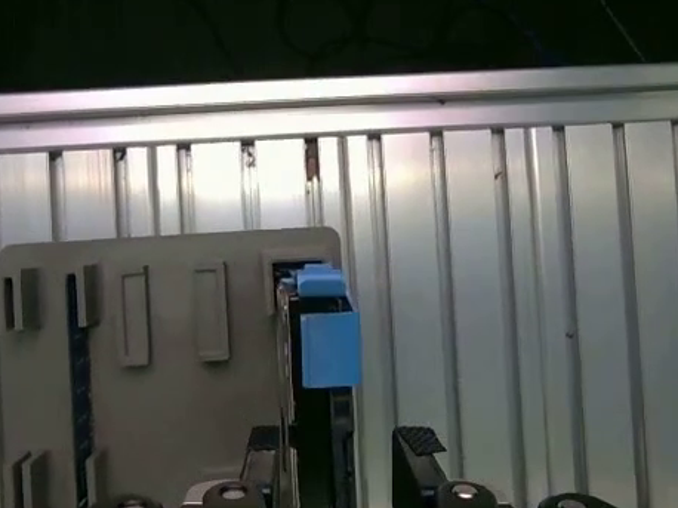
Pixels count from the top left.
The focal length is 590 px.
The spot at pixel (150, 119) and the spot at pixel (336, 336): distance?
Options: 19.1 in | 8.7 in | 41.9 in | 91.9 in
8.7 in
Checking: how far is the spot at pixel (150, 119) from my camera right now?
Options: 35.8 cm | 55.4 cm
35.8 cm
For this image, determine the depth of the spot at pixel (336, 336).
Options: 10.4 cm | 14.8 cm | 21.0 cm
21.0 cm
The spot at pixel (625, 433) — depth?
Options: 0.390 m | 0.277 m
0.390 m
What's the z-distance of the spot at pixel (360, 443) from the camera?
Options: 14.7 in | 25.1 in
14.7 in
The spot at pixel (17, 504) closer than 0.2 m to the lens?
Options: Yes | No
No
